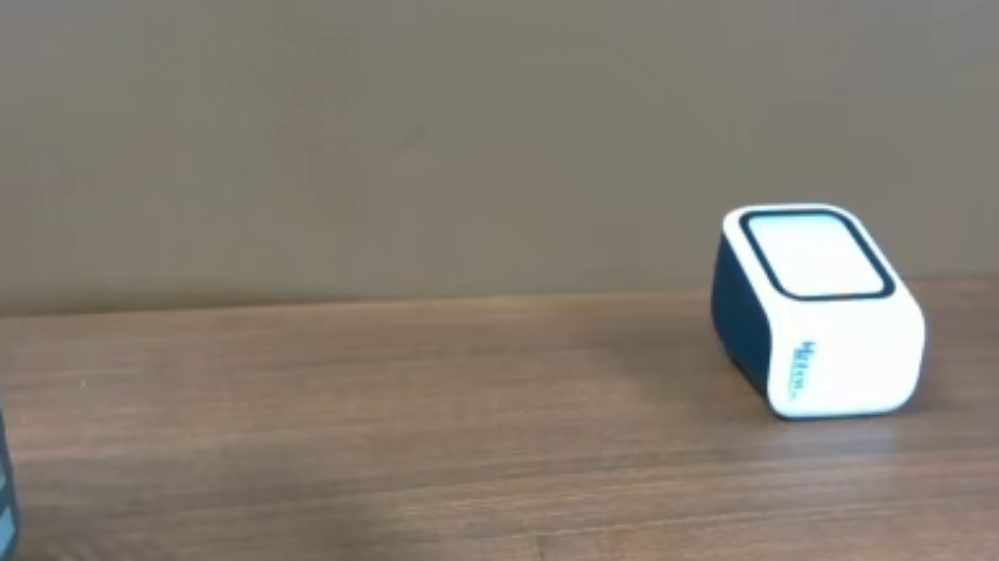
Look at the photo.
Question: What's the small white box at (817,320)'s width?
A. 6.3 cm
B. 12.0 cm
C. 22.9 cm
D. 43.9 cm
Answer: B.

